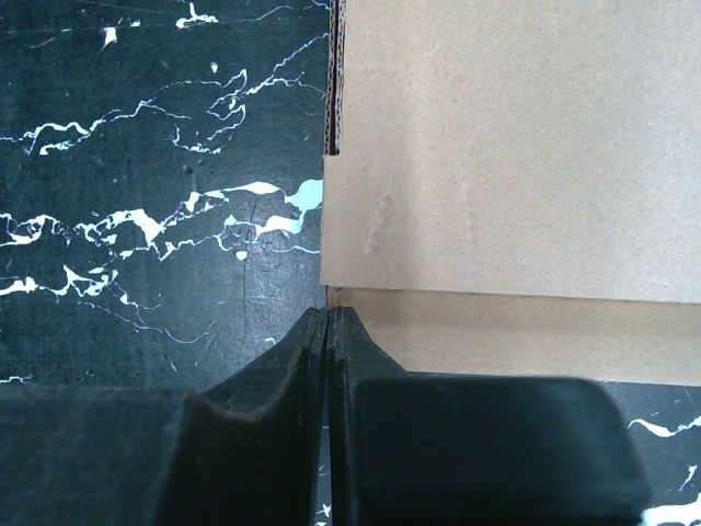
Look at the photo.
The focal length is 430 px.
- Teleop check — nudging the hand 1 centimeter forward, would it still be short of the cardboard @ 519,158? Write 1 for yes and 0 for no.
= 1
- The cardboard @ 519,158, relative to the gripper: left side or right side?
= right
